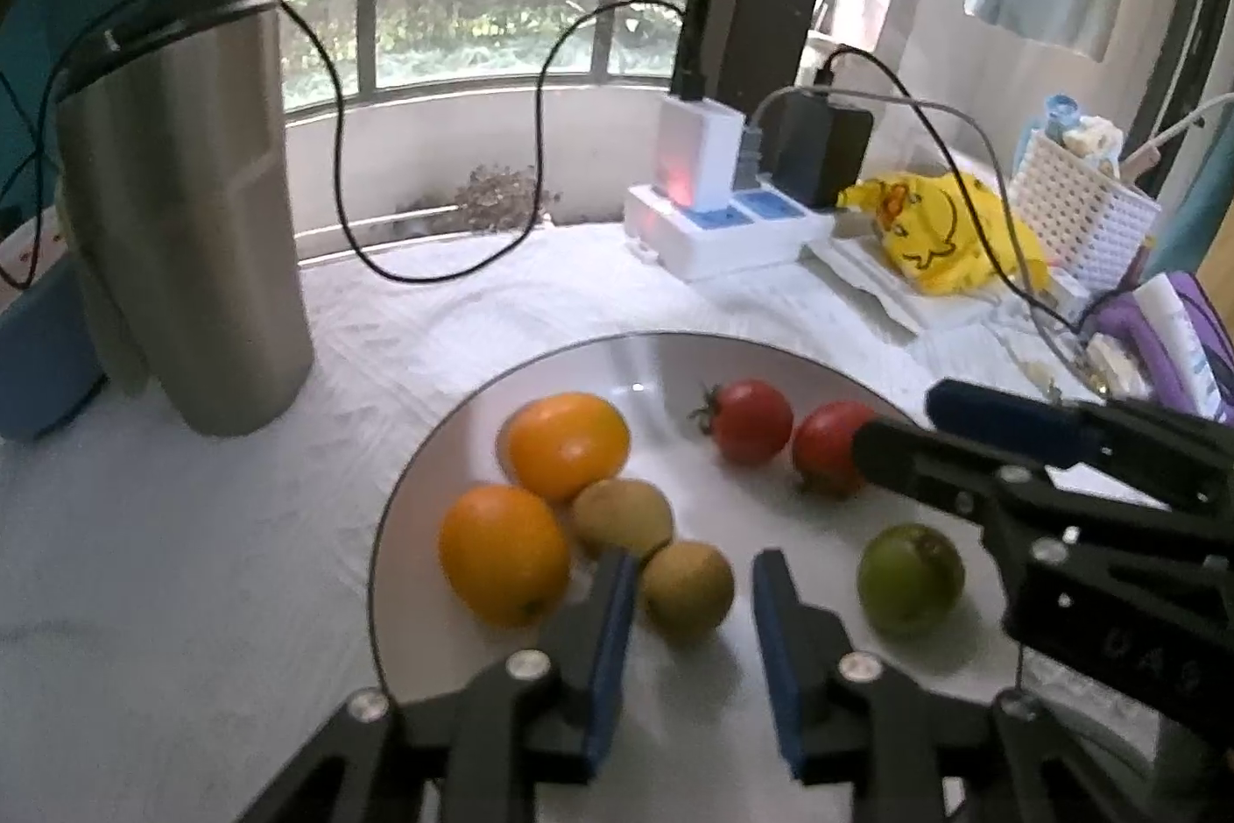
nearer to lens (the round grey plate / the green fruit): The round grey plate.
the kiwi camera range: 12 cm.
